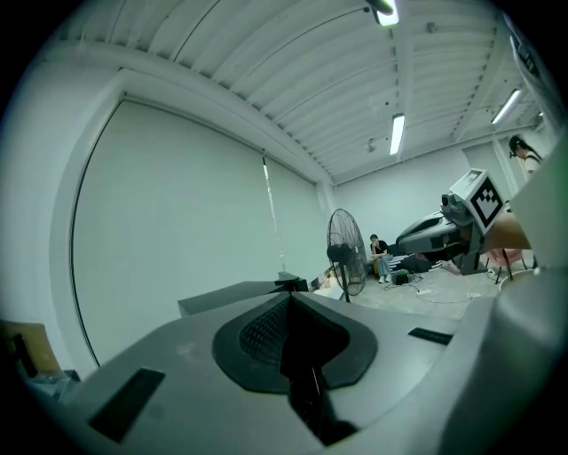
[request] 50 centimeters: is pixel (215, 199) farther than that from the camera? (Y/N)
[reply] Y.
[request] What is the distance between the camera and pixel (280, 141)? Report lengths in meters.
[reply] 1.665 meters.
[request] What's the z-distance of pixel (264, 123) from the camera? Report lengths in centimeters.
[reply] 138.3 centimeters.
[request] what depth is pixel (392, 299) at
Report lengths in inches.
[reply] 59.4 inches.
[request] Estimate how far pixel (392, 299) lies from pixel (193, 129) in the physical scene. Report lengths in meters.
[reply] 3.137 meters.
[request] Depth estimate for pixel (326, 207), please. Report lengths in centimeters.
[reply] 280.8 centimeters.
